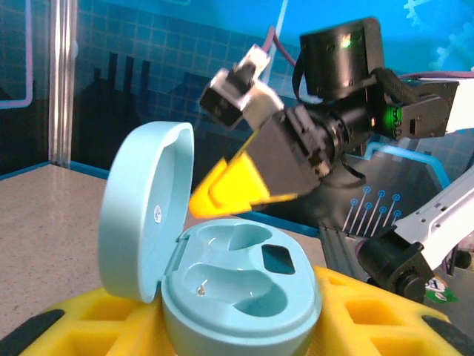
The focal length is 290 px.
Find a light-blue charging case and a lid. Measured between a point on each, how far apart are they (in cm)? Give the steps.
Light-blue charging case: pixel (234, 279), depth ≈ 7.5 cm
Lid: pixel (147, 193), depth ≈ 5.7 cm
Difference across the image ≈ 2.9 cm
Depth difference = 7.5 - 5.7 = 1.8 cm
Straight-line distance = sqrt(difference across the image^2 + depth difference^2) = sqrt(2.9^2 + 1.8^2) = 3.4 cm
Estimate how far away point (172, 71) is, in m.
0.695
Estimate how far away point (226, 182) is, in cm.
19.4
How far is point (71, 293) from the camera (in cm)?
37.8
